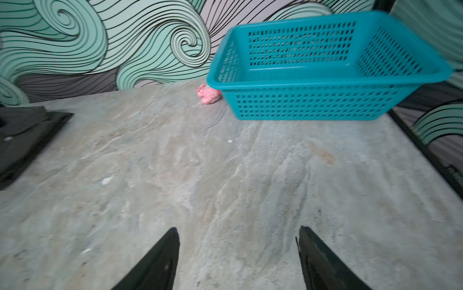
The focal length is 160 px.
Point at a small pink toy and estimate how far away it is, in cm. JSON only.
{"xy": [209, 95], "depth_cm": 38.1}
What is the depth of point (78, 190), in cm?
30.8
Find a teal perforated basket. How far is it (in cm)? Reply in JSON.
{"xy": [333, 67], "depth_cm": 43.3}
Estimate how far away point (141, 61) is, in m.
0.487
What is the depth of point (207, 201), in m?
0.261
